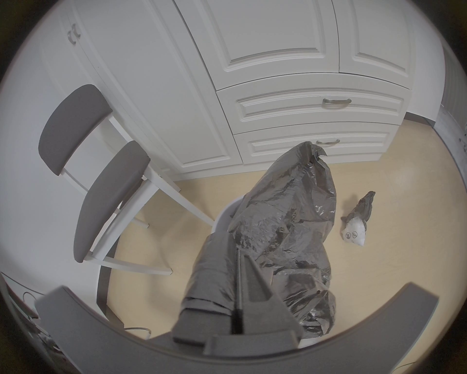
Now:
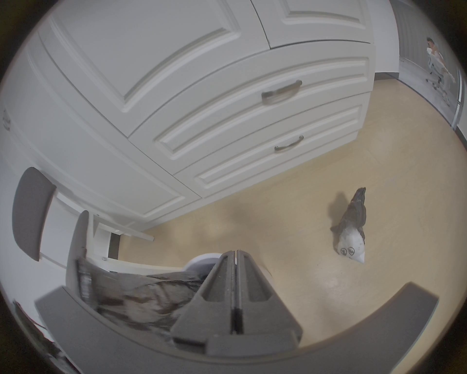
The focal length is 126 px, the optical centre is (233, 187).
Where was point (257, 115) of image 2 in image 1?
[315, 112]
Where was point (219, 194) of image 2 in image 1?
[257, 165]
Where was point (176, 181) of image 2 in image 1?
[232, 141]
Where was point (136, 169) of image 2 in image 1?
[206, 119]
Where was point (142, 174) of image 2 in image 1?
[208, 125]
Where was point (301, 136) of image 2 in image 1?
[338, 140]
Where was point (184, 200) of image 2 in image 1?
[227, 161]
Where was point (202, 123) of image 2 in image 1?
[277, 103]
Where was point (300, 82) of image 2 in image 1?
[350, 100]
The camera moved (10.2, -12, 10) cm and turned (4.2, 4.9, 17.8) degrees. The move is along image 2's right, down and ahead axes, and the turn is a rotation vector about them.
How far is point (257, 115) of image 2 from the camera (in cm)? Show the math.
In image 1: (315, 112)
Lens distortion: too large to triangulate
Depth by eye ≈ 29.4 cm
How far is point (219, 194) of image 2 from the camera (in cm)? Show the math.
In image 1: (257, 165)
Lens distortion: small
With the camera's turn undone = (257, 165) rotated by (-4.2, -4.9, -17.8) degrees = (240, 170)
Disparity in y = 170 - 194 = -24 px
Pixels from centre = 170 - 187 = -17 px
Depth = (focal length * move down - pixels from centre * move ahead) / disparity = (126 * (-12) - (-17) * 10) / (-24) = (-1512 - (-170)) / (-24) = -1342 / (-24) = 55.9 cm
